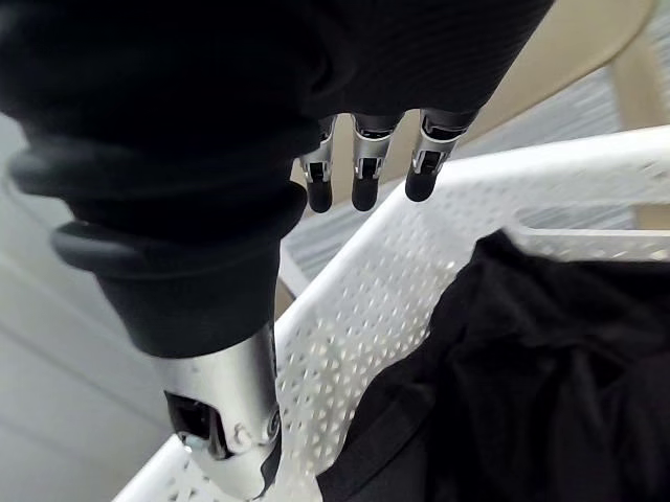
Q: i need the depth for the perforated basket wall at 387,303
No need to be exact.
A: 24 cm
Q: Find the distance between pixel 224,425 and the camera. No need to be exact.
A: 7 cm
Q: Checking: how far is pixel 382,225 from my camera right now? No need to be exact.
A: 24 cm
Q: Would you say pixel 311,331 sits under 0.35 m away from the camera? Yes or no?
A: Yes
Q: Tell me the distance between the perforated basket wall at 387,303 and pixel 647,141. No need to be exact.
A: 16 cm
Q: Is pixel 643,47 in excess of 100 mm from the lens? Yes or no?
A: Yes
